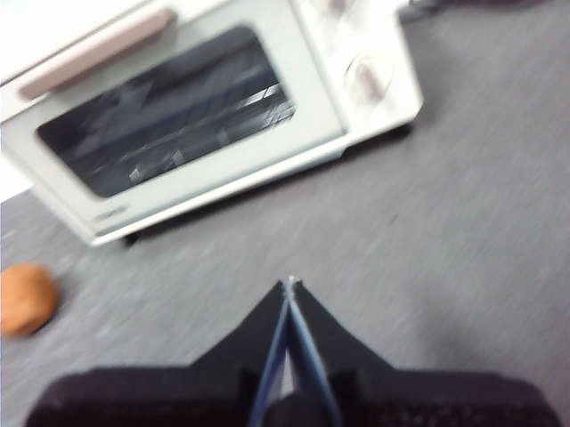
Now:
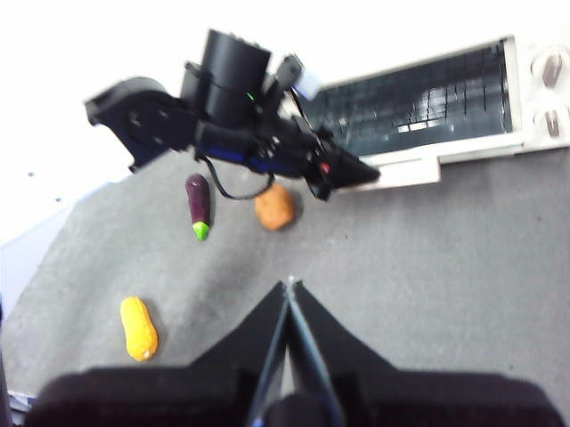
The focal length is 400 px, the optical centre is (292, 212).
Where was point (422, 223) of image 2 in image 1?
[236, 269]
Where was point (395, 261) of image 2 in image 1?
[192, 339]
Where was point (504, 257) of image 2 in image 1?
[353, 285]
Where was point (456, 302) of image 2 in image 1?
hidden
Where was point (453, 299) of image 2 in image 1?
hidden
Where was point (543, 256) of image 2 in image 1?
[410, 267]
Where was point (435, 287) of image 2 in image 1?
hidden
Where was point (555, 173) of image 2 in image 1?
[401, 160]
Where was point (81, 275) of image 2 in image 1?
out of view
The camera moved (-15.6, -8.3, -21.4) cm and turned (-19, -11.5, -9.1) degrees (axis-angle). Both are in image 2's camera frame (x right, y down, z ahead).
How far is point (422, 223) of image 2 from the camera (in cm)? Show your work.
Same point in image 1: (236, 269)
Lens distortion: small
Without the rotation = (236, 269) rotated by (19, 11.5, 9.1) degrees = (319, 132)
Disparity in x = 319 − 422 = -103 px
Pixels from centre = 319 − 292 = 27 px
Depth = (focal length × move right − pixels from centre × move ahead) / disparity = (400 × (-15.6) − 27 × (-21.4)) / (-103) = (-6240 − (-577.8)) / (-103) = -5662.2 / (-103) = 55.0 cm
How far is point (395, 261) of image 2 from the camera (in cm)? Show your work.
Same point in image 1: (192, 339)
Lens distortion: small
Without the rotation = (192, 339) rotated by (19, 11.5, 9.1) degrees = (270, 191)
Disparity in x = 270 − 395 = -125 px
Pixels from centre = 270 − 292 = -22 px
Depth = (focal length × move right − pixels from centre × move ahead) / disparity = (400 × (-15.6) − (-22) × (-21.4)) / (-125) = (-6240 − 470.8) / (-125) = -6710.8 / (-125) = 53.7 cm
